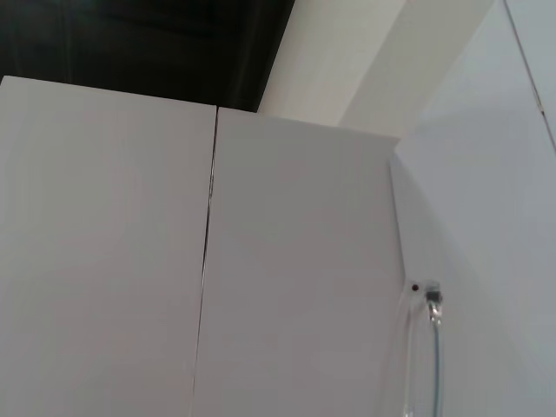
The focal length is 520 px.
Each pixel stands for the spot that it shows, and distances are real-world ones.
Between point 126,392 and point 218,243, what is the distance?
0.905ft

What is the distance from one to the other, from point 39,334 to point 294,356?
0.388m

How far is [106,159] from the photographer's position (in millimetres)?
945

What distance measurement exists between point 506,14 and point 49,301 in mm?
780

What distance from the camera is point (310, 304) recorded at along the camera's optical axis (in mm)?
899

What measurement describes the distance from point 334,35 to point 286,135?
108.2 cm

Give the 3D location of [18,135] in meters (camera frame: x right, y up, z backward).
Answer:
(-0.465, 0.129, -0.932)

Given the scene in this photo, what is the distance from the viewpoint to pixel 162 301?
0.845 m

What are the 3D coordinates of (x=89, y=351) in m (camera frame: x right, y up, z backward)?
(-0.288, -0.210, -0.786)

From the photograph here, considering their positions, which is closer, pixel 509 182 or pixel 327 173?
pixel 509 182

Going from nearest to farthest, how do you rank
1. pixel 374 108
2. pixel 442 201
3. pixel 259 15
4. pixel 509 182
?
pixel 509 182 < pixel 442 201 < pixel 374 108 < pixel 259 15

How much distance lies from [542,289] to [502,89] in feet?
0.910

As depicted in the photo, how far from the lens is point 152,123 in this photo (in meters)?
1.004

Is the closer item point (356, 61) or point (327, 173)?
point (327, 173)

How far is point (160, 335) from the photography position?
819 mm

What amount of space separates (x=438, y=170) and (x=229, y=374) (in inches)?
18.72

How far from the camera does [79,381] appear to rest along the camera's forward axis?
0.763 metres

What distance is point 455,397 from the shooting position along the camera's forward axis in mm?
766

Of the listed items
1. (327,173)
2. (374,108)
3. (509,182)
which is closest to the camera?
(509,182)

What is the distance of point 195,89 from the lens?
3.150 m

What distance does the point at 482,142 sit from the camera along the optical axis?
763 mm

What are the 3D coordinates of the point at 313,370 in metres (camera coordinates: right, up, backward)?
(0.047, -0.258, -0.847)
